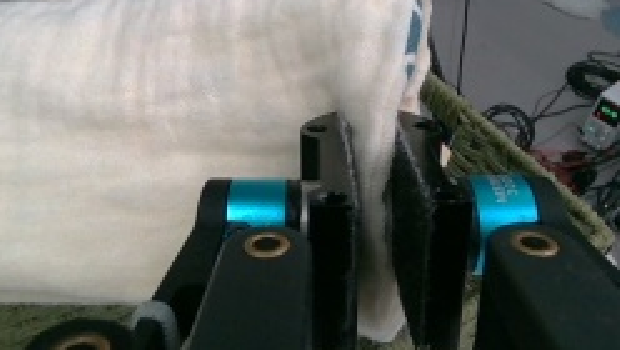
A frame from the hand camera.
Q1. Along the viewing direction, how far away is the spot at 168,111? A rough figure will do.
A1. 14 centimeters

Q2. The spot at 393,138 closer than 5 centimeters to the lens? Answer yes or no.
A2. No

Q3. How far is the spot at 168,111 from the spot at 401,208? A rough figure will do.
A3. 8 centimeters

